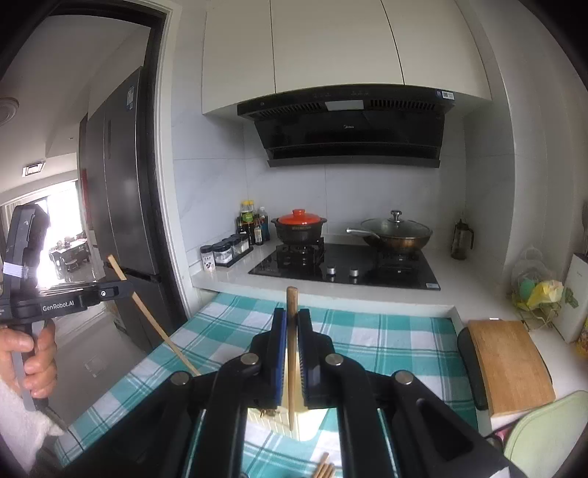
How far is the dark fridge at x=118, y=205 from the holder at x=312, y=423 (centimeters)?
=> About 126.2 centimeters, straight-line.
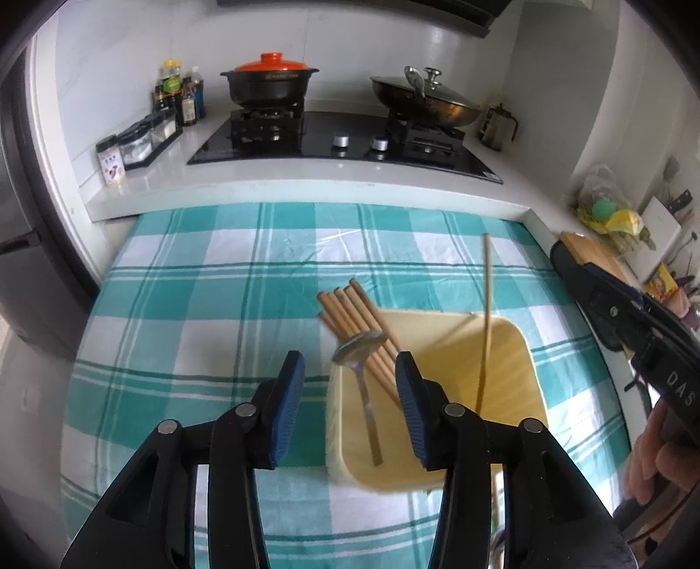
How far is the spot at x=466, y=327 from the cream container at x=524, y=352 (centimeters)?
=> About 5.9 centimeters, straight-line.
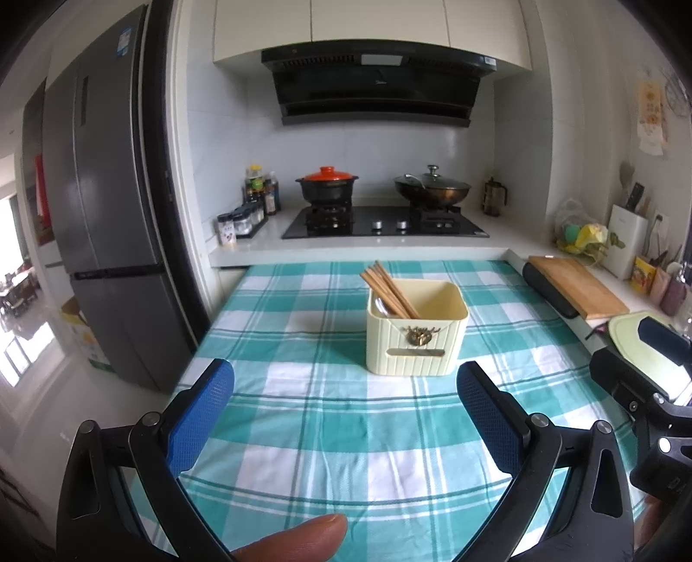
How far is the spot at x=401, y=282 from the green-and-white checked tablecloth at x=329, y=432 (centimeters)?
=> About 29.4 centimeters, straight-line.
